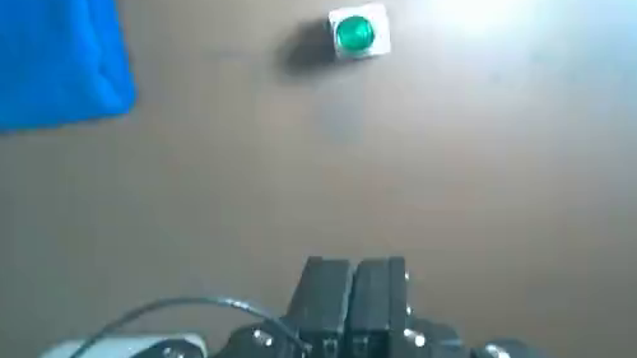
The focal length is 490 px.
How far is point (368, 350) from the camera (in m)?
0.11
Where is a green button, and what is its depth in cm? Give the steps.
Pixel: (353, 33)
Edge pixels: (336, 34), (373, 34)
Size in pixels = 373 - 336 = 37 px
Real size ≈ 2.2 cm
Depth = focal length * real size / size in pixels = 490 * 2.2 / 37 = 29.1 cm
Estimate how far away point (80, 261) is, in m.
0.42
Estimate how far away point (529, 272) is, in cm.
41.3
